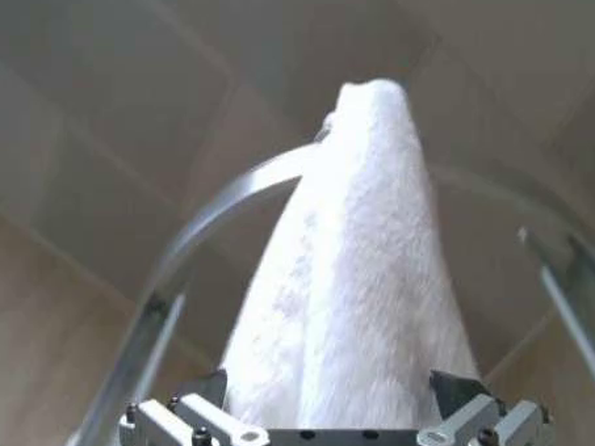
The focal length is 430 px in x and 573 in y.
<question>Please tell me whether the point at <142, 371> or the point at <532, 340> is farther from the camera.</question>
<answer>the point at <532, 340></answer>
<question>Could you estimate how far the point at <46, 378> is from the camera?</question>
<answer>about 0.933 m</answer>
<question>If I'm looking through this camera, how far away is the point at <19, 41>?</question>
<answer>about 0.951 m</answer>
